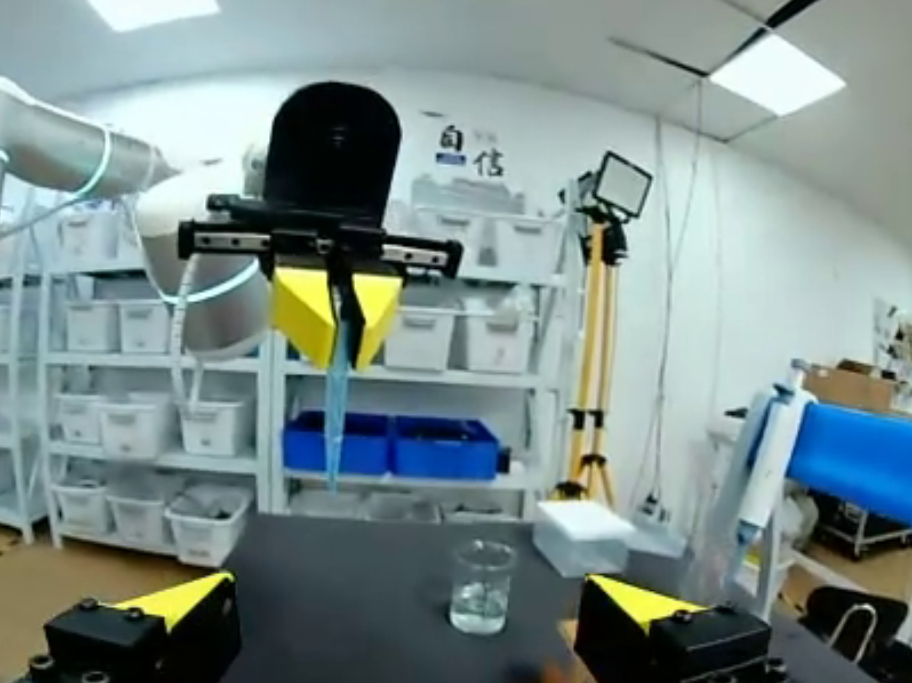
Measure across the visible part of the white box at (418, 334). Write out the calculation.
Physical size ≈ 23.2 cm
Edges: (413, 368), (423, 308)
Size in the image = √((423 - 413)² + (368 - 308)²) = 61 px
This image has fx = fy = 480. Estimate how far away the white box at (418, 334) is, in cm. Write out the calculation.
Depth = focal length × physical size / size in the image = 480 × 23.2 / 61 = 182.6 cm
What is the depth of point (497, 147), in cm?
227.6
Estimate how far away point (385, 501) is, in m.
2.22
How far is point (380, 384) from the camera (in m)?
2.42
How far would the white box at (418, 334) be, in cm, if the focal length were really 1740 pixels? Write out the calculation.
Depth = focal length × physical size / size in the image = 1740 × 23.2 / 61 = 661.8 cm
